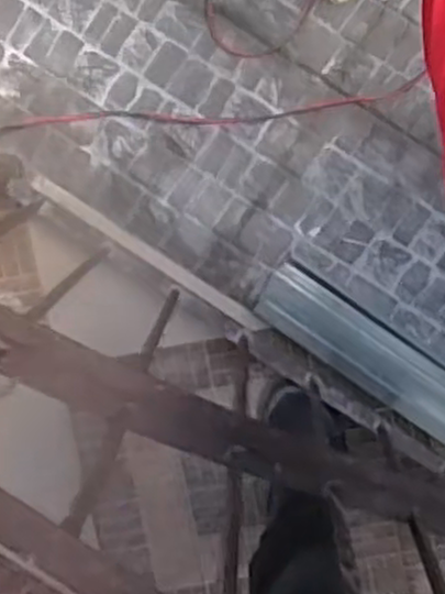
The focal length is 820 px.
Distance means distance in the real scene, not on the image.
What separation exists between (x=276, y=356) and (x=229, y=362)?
6.4cm

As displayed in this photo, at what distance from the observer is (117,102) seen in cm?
106.9

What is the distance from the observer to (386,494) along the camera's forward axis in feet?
2.800

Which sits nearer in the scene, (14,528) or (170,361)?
(14,528)

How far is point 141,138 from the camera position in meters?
1.088

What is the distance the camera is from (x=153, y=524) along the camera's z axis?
1185mm

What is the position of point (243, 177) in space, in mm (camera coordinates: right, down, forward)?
(28, -161, 1095)

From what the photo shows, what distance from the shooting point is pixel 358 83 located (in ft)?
3.455

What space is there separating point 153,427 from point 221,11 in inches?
23.59

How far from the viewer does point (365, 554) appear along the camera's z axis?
1211mm

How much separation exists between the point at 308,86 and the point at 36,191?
15.05 inches

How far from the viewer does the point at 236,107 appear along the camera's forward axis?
3.490ft

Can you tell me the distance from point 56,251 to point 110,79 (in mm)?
240

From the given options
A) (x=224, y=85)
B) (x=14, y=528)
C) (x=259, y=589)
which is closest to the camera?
(x=14, y=528)

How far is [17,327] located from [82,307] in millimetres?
475

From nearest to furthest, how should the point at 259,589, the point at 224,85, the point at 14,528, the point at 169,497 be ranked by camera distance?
the point at 14,528, the point at 259,589, the point at 224,85, the point at 169,497

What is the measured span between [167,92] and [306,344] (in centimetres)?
38.2

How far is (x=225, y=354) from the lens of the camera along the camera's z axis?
113.0cm

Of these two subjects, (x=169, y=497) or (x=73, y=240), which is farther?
(x=169, y=497)

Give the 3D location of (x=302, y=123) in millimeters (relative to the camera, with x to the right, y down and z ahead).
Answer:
(107, -230, 1074)

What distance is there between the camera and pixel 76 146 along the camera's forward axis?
3.546 ft

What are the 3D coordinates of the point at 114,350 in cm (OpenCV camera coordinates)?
(-14.9, 7.1, 114.5)
